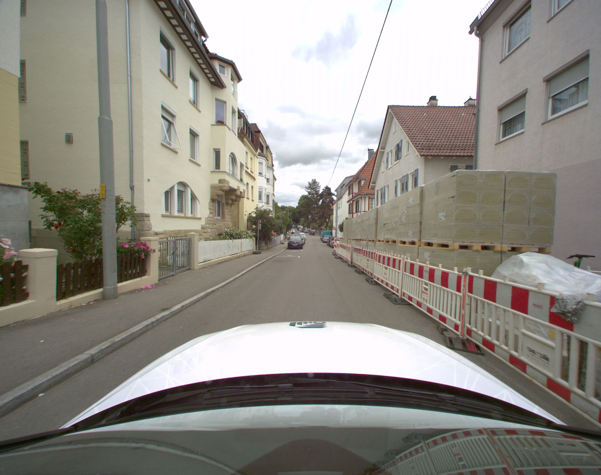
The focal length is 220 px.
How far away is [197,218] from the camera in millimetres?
13181

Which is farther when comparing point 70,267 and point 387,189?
point 387,189

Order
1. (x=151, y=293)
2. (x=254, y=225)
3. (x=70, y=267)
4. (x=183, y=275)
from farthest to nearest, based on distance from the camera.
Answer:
(x=254, y=225), (x=183, y=275), (x=151, y=293), (x=70, y=267)

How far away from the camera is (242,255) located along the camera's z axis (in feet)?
50.9

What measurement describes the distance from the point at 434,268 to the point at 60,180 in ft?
43.8

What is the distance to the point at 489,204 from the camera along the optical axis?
3849 mm

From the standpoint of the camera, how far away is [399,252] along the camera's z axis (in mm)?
6165

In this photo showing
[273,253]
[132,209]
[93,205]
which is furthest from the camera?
[273,253]

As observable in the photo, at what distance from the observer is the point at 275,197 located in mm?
41777

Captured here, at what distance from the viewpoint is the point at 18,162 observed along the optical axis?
5148mm

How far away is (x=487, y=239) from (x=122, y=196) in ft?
38.4

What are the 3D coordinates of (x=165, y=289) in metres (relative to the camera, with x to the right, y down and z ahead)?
(-3.67, 1.40, 5.95)

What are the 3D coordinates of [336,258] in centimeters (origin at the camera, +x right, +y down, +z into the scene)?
(225, 157, 1572)

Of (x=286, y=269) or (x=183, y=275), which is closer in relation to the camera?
(x=183, y=275)

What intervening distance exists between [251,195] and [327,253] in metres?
12.2

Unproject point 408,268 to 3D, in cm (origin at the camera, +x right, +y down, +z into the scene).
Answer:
(236, 73, 513)

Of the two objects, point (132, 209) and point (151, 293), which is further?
point (132, 209)

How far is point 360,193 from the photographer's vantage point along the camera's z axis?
2973 cm

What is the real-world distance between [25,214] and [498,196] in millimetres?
9869

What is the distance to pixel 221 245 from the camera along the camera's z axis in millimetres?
12065

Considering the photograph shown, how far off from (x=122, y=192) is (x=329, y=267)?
9353 mm

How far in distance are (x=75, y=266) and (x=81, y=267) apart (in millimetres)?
95

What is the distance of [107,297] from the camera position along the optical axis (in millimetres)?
4949
